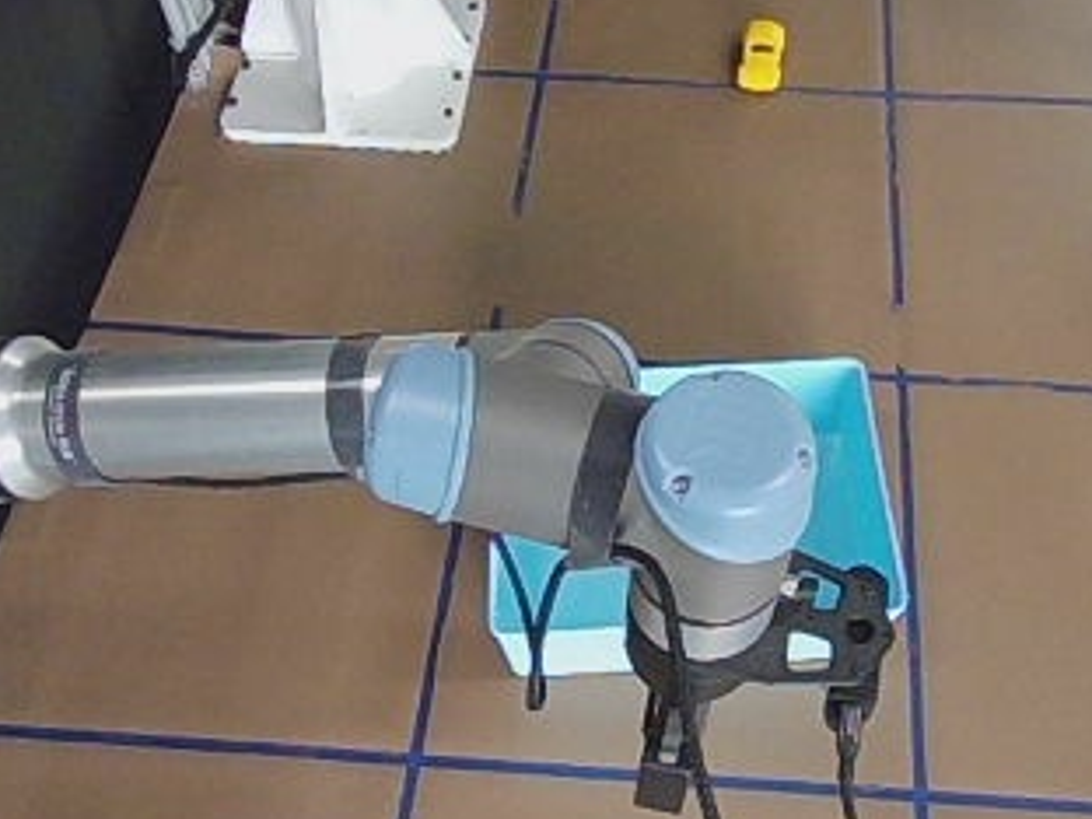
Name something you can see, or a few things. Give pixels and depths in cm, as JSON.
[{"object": "yellow beetle toy car", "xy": [764, 40], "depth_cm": 146.4}, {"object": "white pedestal column base", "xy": [344, 33], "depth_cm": 137.1}]
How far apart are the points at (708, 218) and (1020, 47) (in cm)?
45.9
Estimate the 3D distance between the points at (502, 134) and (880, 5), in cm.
49.5
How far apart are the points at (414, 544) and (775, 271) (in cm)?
45.5
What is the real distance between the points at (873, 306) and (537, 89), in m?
0.473
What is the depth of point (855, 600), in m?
0.661
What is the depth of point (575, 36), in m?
1.521
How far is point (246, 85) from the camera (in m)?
1.451
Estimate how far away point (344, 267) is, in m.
1.315
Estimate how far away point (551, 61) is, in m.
1.498
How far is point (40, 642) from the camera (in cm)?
108.2
